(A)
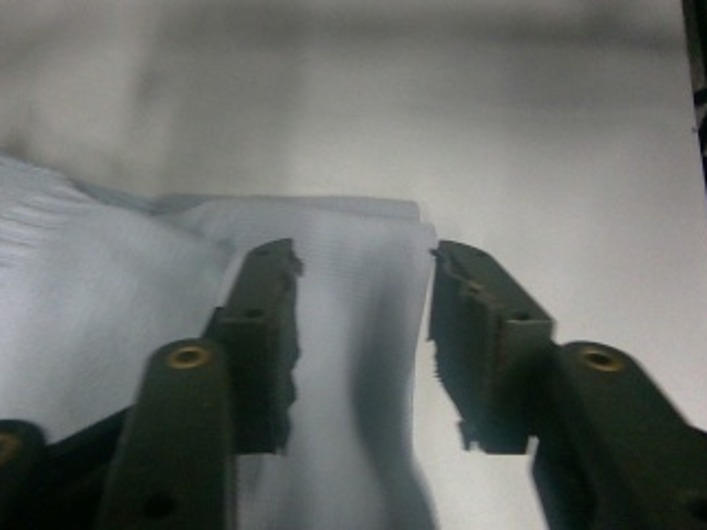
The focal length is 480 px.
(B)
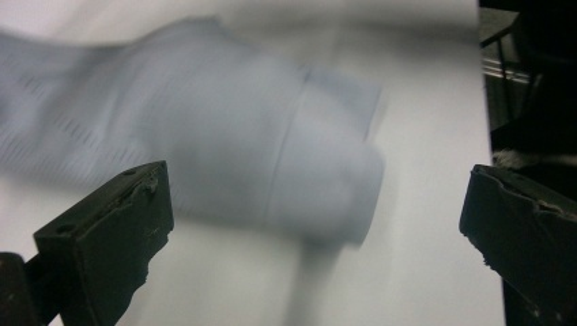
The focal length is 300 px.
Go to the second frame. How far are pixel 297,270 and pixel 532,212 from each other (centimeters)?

roughly 14.1 cm

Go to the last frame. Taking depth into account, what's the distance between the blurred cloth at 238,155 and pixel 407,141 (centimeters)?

roughly 13.3 cm

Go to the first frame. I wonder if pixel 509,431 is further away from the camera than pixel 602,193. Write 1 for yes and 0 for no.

0

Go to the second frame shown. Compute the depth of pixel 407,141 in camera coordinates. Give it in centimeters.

roughly 23.2 cm

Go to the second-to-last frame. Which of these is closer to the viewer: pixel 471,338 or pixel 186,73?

pixel 471,338

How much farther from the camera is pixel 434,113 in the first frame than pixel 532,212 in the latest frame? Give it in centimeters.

11.1 cm

